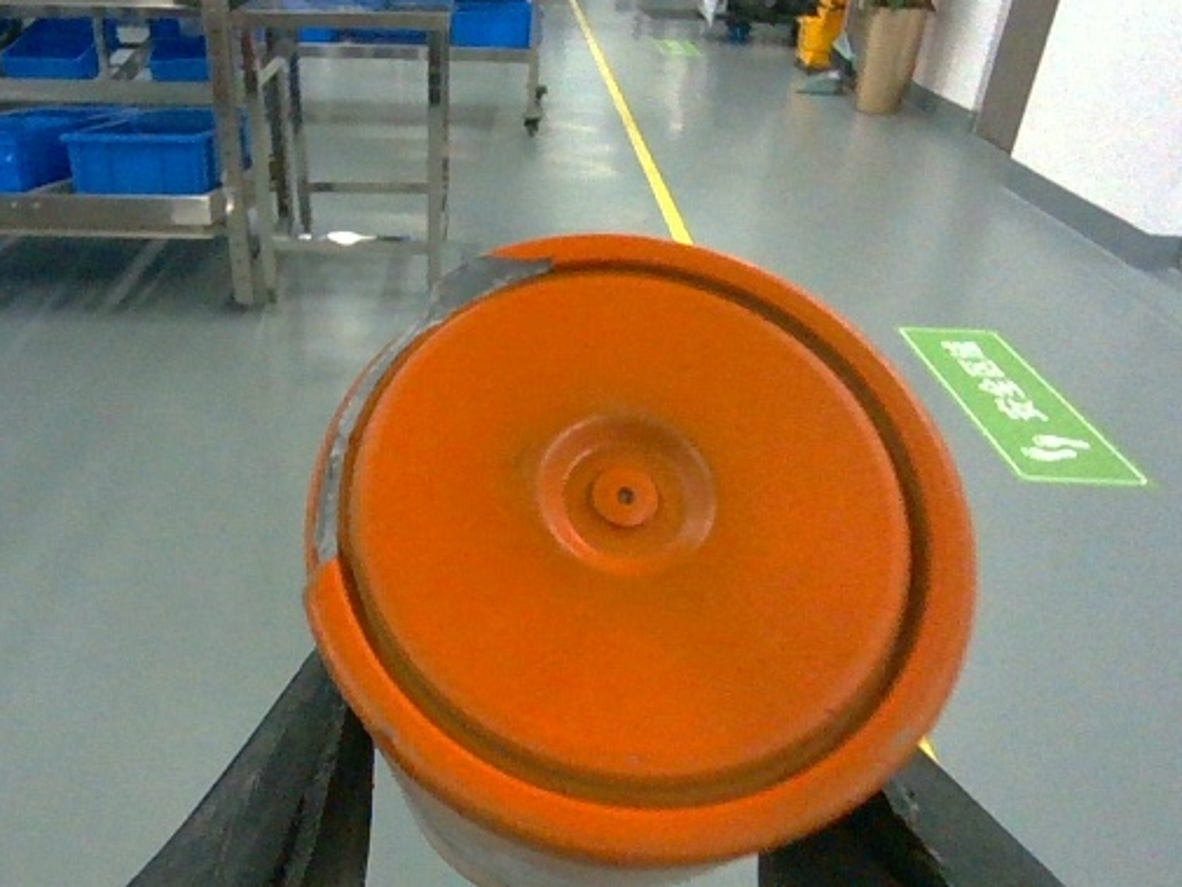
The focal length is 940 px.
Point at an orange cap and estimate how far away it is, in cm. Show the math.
Pixel: (642, 600)
Edge pixels: (430, 326), (853, 805)
Apparent size = √((853 - 430)² + (805 - 326)²) = 639 px
Physical size ≈ 4.3 cm
Depth = focal length × physical size / apparent size = 940 × 4.3 / 639 = 6.3 cm
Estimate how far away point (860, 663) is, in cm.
6.3
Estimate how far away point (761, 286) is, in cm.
6.9
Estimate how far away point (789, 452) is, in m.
0.07
